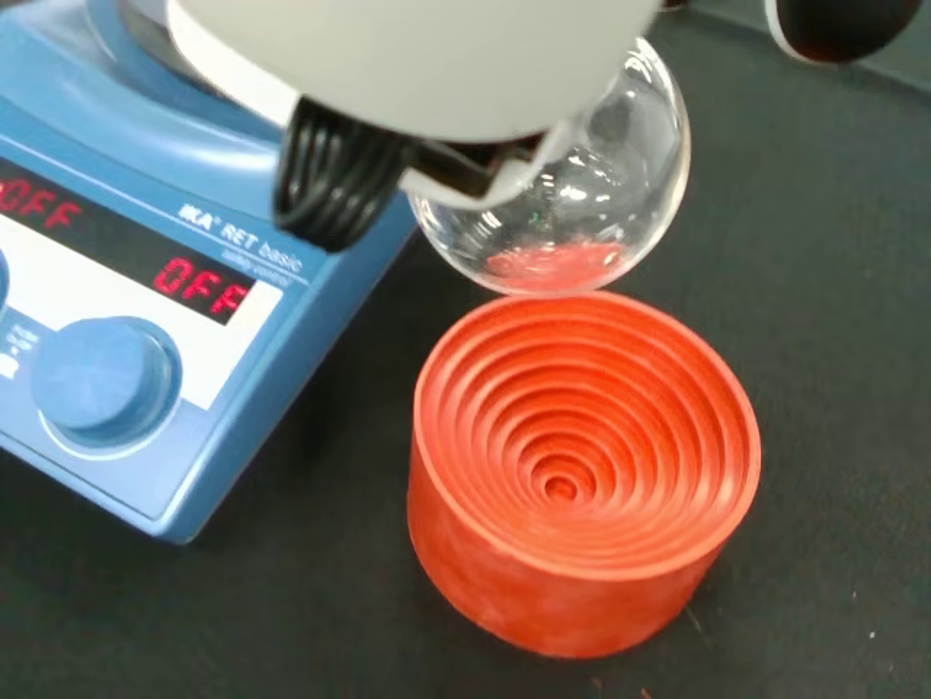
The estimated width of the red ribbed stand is 90 mm.
